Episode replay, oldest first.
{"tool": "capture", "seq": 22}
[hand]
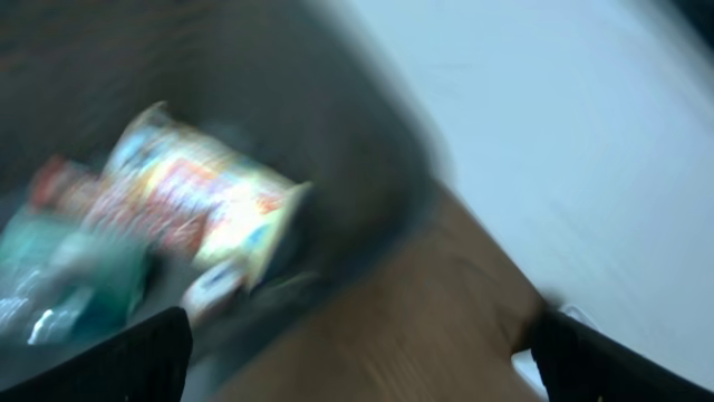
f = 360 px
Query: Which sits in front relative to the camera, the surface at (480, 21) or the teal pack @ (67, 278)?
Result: teal pack @ (67, 278)
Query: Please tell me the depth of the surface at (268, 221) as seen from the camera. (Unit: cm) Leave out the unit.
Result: 41.9
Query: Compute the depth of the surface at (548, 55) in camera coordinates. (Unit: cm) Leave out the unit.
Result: 46.2
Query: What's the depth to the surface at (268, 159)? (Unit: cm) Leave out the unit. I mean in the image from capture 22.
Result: 50.4
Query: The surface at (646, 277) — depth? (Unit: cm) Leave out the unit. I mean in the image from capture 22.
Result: 51.8
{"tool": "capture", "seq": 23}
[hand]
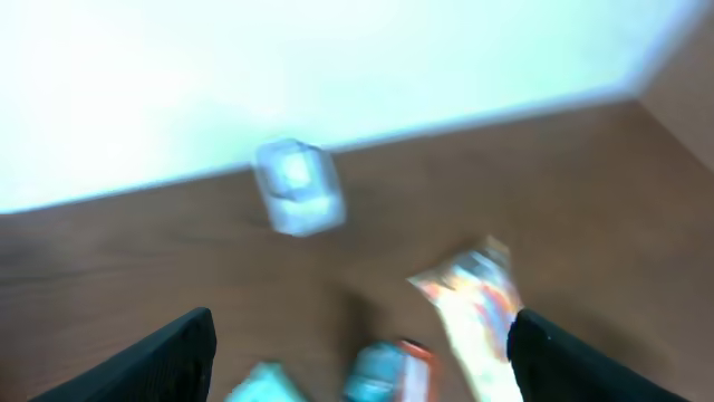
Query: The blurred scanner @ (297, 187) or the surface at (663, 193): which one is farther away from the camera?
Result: surface at (663, 193)
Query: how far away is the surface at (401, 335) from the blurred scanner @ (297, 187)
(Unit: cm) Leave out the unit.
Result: 25.5
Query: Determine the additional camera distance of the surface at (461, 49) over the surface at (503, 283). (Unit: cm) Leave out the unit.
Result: 8.9
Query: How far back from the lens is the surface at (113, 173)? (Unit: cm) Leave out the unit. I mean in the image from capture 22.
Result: 38.9
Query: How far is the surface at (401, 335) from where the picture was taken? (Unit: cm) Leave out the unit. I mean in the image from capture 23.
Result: 49.1
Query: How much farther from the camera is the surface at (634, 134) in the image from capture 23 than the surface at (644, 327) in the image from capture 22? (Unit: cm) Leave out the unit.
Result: 18.3
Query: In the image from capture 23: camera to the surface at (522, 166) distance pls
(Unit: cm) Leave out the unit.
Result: 66.8
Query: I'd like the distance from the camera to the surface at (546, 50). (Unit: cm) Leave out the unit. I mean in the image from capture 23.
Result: 62.0
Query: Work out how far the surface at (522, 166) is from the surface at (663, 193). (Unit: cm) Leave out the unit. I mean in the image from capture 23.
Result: 26.3
